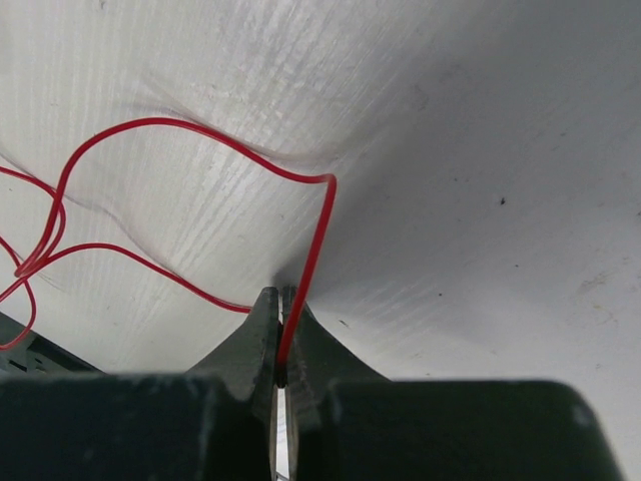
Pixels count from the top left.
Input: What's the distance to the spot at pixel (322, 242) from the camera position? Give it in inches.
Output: 5.0 inches
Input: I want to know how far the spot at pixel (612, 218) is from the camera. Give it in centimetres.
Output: 9.8 centimetres
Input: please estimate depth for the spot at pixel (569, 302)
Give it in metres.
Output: 0.117 metres
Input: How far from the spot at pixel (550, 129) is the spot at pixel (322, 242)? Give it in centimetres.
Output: 6.3 centimetres
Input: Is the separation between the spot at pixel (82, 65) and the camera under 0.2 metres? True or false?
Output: True
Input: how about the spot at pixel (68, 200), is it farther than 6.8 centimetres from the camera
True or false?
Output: True
